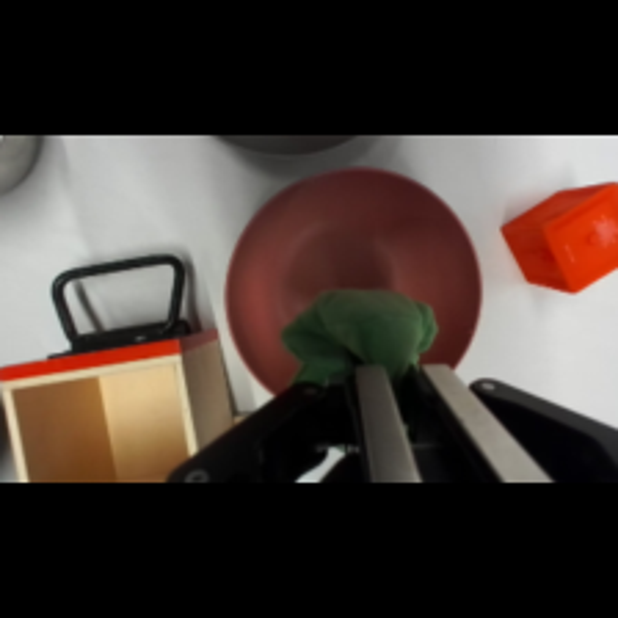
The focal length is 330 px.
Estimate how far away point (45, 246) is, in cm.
27.5
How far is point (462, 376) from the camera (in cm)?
30.7
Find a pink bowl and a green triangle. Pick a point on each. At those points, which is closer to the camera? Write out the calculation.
Pink bowl: pixel (415, 227), depth: about 24.6 cm
Green triangle: pixel (362, 335), depth: about 13.0 cm
Compare the depths: 13.0 < 24.6
Answer: green triangle
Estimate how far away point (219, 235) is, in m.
0.275
